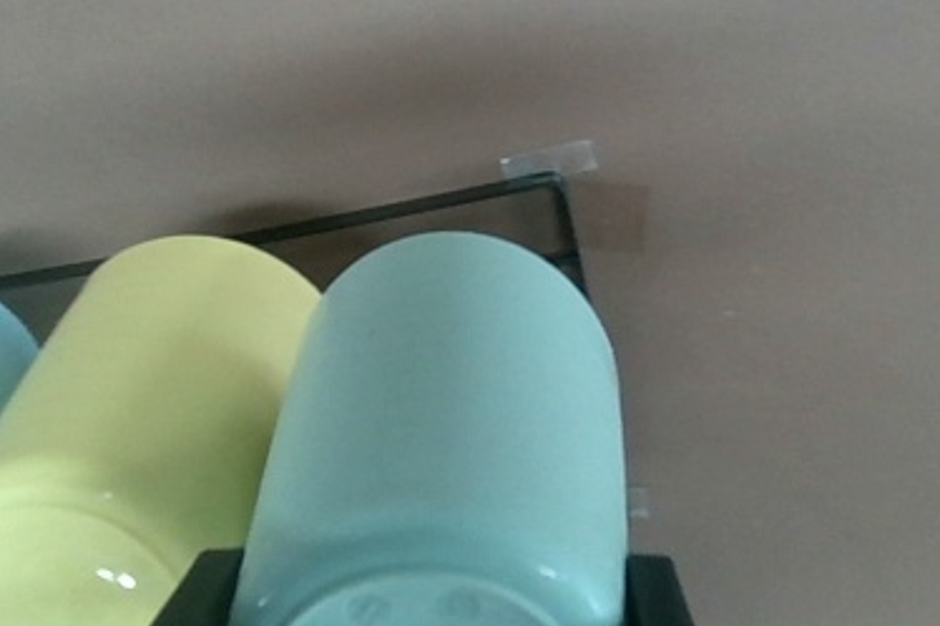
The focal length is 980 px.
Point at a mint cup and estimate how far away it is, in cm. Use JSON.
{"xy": [428, 471], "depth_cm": 13.6}
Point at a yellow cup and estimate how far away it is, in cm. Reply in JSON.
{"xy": [124, 443], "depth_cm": 18.4}
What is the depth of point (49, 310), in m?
0.340
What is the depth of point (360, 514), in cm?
12.9
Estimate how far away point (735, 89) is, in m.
0.310
